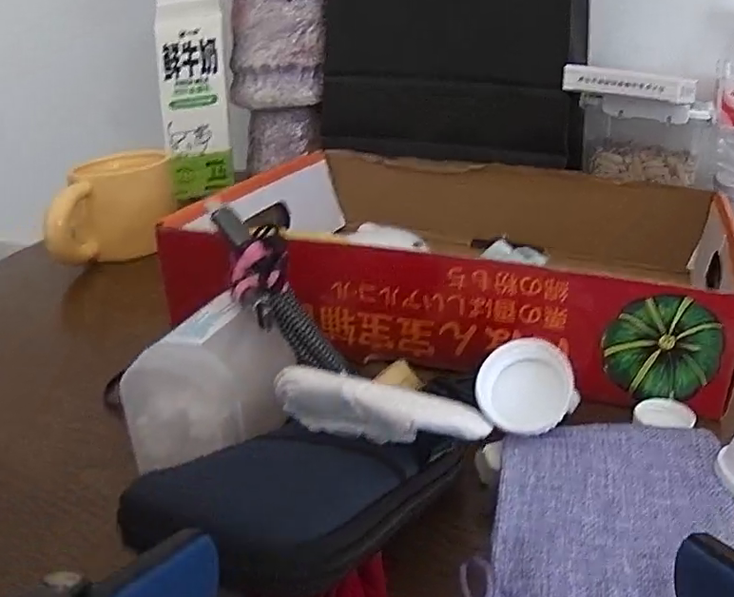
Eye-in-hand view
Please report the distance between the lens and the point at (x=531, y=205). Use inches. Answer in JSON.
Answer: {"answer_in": 21.5}
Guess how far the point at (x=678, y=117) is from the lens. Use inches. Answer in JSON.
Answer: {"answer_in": 22.0}
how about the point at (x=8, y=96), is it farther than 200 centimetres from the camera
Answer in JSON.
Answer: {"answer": false}
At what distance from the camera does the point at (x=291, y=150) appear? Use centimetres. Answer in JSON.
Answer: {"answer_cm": 76.9}
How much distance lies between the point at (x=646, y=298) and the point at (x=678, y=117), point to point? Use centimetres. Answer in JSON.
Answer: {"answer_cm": 32.5}
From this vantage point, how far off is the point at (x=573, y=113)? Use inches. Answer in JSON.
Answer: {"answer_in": 24.8}
